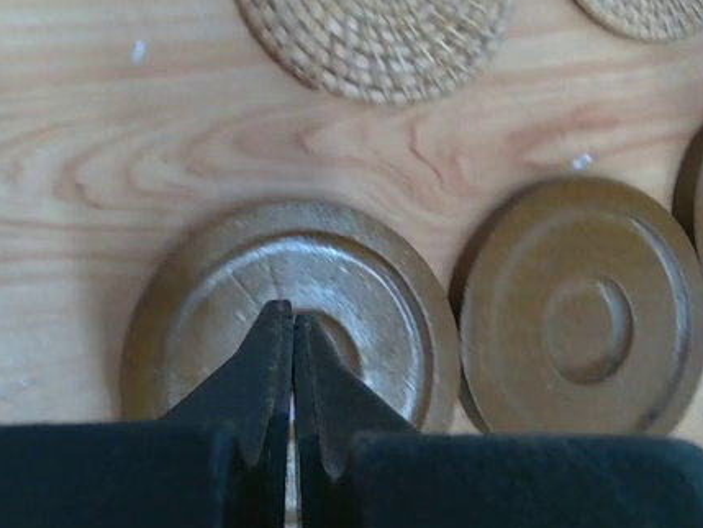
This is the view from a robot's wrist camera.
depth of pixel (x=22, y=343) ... 18 cm
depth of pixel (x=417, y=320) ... 21 cm
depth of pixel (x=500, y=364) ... 23 cm
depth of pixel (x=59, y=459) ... 3 cm
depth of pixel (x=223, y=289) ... 19 cm
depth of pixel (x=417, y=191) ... 22 cm
